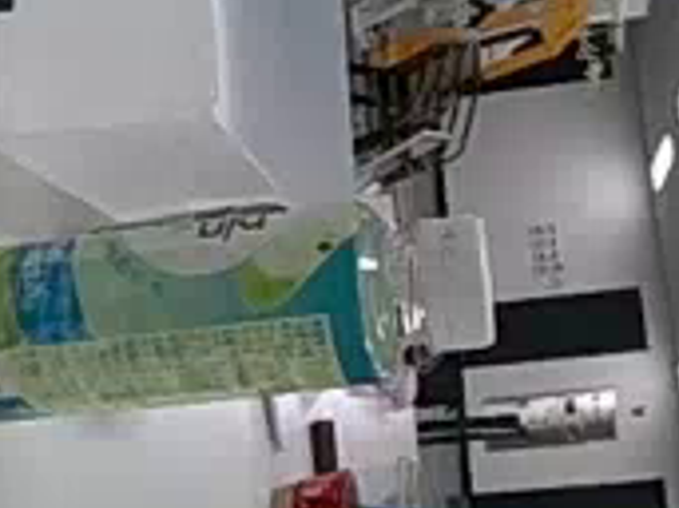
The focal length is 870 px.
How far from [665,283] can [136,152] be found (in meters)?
10.021

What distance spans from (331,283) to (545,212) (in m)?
10.127

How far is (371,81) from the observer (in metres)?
4.475

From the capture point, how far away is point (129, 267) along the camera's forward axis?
0.846 ft

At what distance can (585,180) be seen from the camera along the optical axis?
9991mm

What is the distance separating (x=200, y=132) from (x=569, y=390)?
32.454 feet

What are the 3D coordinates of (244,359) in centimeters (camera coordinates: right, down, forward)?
(-2.7, 3.1, 25.5)

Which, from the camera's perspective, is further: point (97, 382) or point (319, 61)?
point (319, 61)

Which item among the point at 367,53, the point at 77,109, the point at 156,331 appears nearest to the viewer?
the point at 156,331

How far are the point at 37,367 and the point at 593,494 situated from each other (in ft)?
33.470

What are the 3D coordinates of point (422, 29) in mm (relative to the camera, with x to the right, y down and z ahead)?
(626, -1637, 6400)

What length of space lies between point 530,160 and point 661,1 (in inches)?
90.79

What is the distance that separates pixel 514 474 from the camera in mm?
9860

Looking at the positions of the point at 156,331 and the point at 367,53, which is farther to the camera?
the point at 367,53

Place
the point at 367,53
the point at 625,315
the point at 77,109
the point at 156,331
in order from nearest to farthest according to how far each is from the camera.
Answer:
the point at 156,331
the point at 77,109
the point at 367,53
the point at 625,315

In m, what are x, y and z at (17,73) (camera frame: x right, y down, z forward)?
(-0.123, -0.069, 0.351)

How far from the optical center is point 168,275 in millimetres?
254

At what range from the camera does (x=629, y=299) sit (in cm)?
971.4

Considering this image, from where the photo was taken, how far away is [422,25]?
6.382 metres

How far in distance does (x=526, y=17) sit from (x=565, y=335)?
4519 millimetres

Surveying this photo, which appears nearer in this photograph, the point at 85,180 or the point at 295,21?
the point at 85,180

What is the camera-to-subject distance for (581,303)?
985.4cm

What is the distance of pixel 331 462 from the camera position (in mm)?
1174
